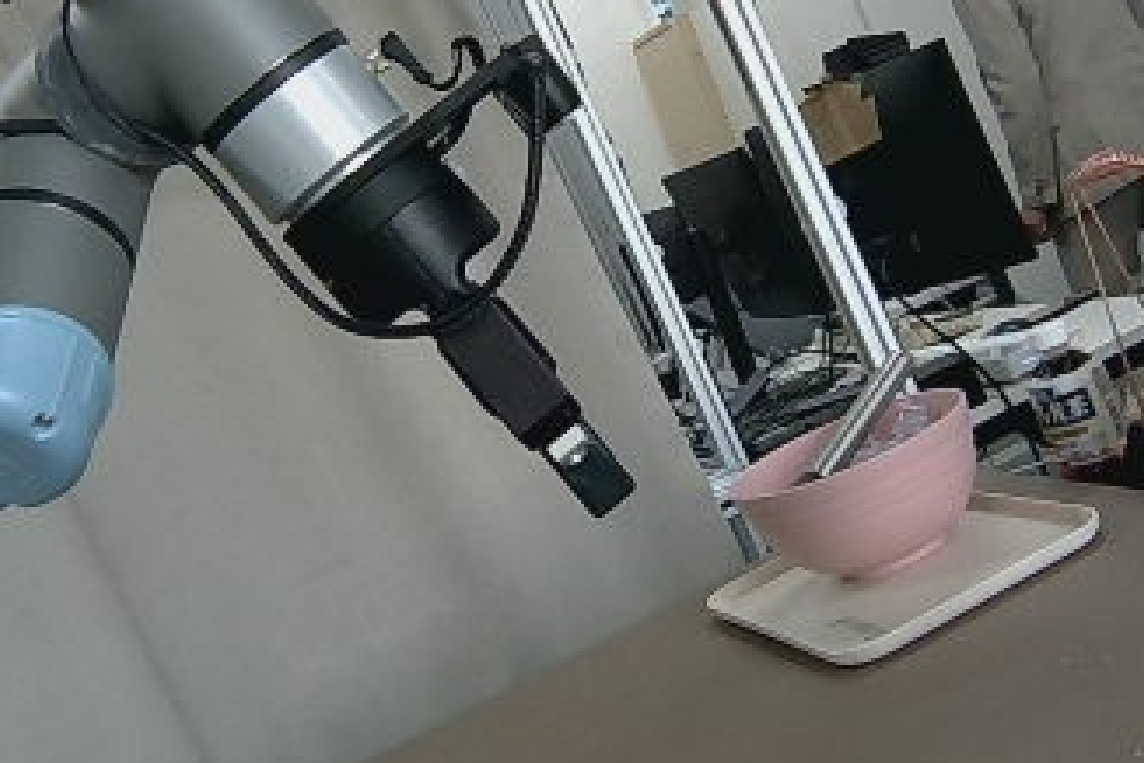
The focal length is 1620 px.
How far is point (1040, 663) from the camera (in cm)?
93.3
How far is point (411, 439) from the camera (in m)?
1.972
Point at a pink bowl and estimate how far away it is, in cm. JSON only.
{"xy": [858, 526], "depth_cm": 118.3}
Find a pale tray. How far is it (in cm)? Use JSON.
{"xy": [1012, 537], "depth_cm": 116.9}
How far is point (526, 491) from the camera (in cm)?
199.2
